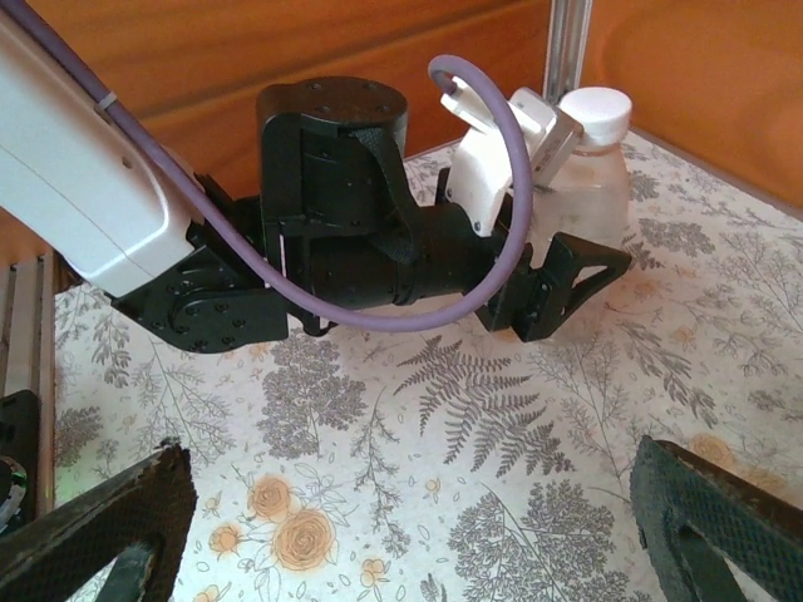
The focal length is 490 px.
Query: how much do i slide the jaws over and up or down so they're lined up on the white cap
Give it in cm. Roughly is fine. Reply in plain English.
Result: It needs 11 cm to the right and 5 cm up.
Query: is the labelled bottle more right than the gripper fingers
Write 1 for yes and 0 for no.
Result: 1
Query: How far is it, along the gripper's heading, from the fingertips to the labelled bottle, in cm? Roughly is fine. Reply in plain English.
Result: 23 cm more.
